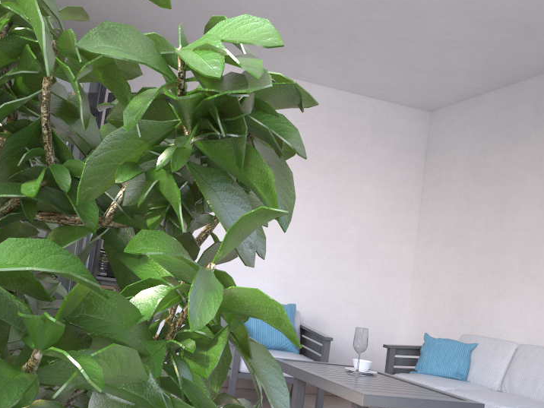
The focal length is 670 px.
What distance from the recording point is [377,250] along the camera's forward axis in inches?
259

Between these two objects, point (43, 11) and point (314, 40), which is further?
point (314, 40)

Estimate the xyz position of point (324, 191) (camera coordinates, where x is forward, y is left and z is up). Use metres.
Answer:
(6.43, -0.50, 0.11)

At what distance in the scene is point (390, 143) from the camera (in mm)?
6725

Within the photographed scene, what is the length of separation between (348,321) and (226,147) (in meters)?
6.27

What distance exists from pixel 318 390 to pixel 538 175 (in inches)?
94.9

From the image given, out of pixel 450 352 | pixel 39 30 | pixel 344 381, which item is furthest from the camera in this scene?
pixel 450 352

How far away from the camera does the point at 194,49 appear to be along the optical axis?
0.92ft

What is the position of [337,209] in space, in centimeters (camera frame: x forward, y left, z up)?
(647, -63, -5)

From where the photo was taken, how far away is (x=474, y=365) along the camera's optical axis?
17.0ft

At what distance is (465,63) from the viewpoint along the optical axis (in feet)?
18.0

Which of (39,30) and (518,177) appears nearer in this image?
(39,30)

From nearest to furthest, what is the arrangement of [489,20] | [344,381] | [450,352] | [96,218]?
[96,218] < [344,381] < [489,20] < [450,352]

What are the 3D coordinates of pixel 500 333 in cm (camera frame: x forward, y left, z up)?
(542, -182, -104)

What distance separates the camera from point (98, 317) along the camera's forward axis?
270 millimetres

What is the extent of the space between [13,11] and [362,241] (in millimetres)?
6307

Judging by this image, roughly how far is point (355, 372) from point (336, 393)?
598mm

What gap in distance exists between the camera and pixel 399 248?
21.9 feet

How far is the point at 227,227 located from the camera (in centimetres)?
32

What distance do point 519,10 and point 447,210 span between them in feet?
7.67

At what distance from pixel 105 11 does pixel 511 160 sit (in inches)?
138

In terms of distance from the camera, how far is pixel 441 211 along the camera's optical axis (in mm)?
6447

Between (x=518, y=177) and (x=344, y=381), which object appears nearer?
(x=344, y=381)
